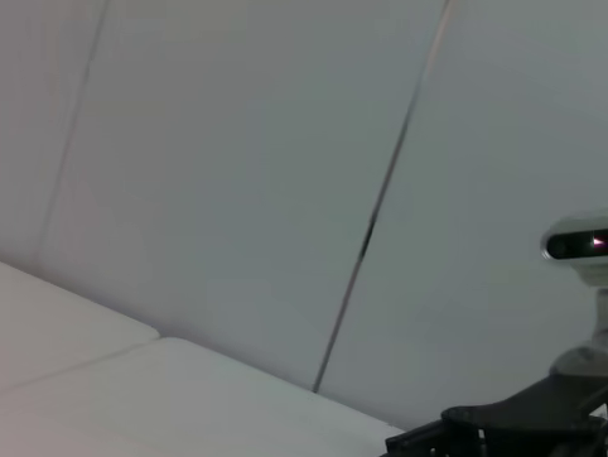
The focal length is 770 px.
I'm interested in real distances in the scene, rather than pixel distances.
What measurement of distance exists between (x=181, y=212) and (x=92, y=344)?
0.19 meters

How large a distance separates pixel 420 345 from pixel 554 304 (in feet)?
0.47

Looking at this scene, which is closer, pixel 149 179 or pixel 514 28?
pixel 514 28

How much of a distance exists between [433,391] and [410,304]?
95mm

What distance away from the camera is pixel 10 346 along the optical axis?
0.70 m

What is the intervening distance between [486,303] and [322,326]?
179 mm

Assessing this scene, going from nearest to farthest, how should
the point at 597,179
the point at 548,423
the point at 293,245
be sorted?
the point at 548,423 < the point at 597,179 < the point at 293,245

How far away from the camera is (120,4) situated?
893mm

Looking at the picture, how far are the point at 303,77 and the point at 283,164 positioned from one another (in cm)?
9.6

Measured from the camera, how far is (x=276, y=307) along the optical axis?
85.6 cm

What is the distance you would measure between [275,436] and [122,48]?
480mm

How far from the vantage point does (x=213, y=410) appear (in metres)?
0.70

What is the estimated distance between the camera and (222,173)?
0.87m

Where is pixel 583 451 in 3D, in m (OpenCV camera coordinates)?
(0.136, 0.109, 0.371)

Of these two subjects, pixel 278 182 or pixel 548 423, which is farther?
pixel 278 182

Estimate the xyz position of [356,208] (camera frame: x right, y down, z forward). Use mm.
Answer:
(56, -21, 824)

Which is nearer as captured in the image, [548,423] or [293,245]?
[548,423]

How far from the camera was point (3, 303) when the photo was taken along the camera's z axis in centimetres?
80.0

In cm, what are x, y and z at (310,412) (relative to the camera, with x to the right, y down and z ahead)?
(0.7, 18.6, 77.4)

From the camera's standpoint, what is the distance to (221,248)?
2.859 feet

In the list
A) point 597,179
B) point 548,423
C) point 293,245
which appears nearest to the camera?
point 548,423

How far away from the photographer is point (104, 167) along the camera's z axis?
90.9 cm

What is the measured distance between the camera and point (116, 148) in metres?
0.90
